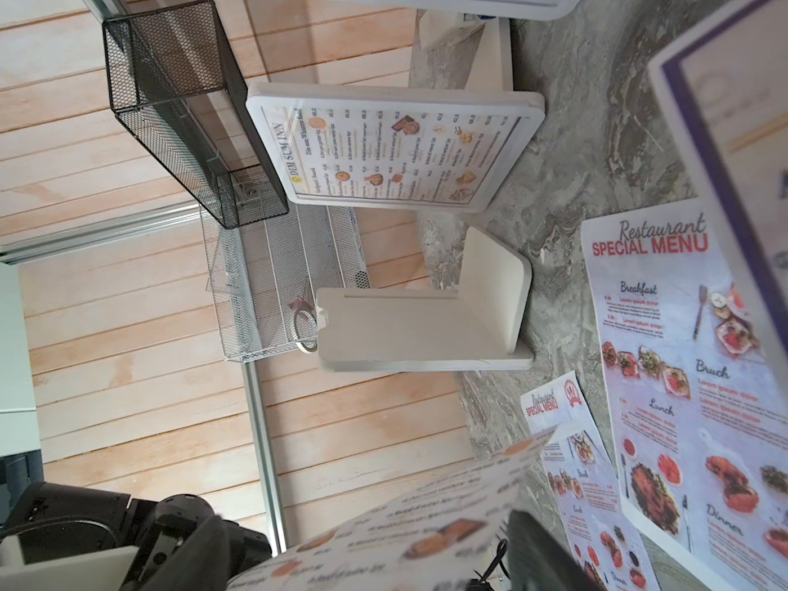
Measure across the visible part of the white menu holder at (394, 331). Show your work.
True size ≈ 24.2 cm
Edges: (316, 301), (526, 298)
Size in the image = √((526 - 316)² + (301 - 298)²) = 210 px
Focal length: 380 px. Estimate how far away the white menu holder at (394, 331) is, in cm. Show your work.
Distance = focal length × true size / size in the image = 380 × 24.2 / 210 = 43.8 cm
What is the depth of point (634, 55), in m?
0.192
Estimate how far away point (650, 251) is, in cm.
21.0
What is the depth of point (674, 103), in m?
0.080
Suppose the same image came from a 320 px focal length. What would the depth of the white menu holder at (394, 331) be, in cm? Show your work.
Distance = focal length × true size / size in the image = 320 × 24.2 / 210 = 36.9 cm
